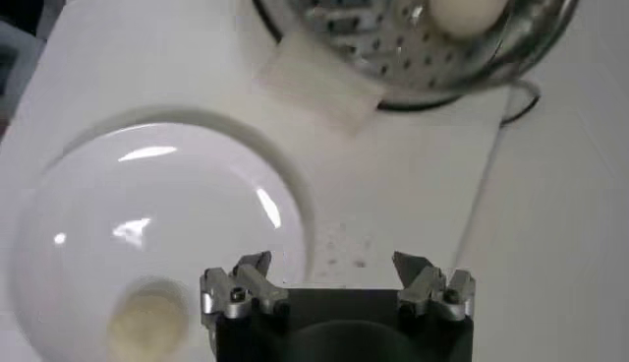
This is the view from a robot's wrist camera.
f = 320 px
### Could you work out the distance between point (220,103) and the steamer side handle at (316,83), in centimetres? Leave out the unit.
13.0

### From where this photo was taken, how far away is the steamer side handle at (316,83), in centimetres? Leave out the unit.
43.4

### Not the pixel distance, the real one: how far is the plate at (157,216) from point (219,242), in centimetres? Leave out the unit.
8.0

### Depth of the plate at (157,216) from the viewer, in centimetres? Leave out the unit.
38.6

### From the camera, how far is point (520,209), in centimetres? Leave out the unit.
42.9

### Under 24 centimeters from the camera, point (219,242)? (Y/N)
N

